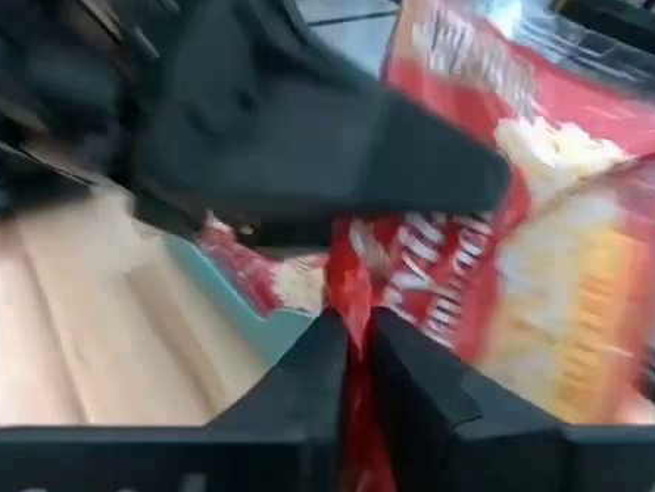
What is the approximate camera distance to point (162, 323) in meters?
0.39

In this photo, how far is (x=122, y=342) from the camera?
0.38 metres

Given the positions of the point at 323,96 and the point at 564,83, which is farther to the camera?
the point at 564,83

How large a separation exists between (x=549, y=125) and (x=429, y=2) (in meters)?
0.05

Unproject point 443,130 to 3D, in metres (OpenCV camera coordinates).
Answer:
(0.027, -0.027, 0.114)

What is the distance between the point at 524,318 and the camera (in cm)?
12.7

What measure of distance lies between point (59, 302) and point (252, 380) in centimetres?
17.8

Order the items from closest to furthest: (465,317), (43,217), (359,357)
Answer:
(359,357) → (465,317) → (43,217)

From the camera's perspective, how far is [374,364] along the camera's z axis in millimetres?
97

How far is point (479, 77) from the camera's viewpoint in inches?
4.98

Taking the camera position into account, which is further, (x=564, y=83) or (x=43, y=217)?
(x=43, y=217)

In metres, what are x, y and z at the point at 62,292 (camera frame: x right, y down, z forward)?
(-0.226, 0.040, 0.401)

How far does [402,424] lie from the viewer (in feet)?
0.27

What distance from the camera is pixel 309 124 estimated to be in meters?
0.11

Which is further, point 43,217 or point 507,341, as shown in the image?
point 43,217

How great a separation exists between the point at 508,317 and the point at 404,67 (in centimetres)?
7.0

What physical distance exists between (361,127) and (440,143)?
0.064ft

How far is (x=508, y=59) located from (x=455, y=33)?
0.65 inches

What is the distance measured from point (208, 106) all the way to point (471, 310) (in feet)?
0.27

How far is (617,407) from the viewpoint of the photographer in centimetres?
12.7

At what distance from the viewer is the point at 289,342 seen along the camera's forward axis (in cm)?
35.4

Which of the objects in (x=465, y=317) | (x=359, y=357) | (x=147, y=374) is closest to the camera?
(x=359, y=357)

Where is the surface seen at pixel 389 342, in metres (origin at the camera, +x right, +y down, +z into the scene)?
(0.011, 0.018, 0.088)
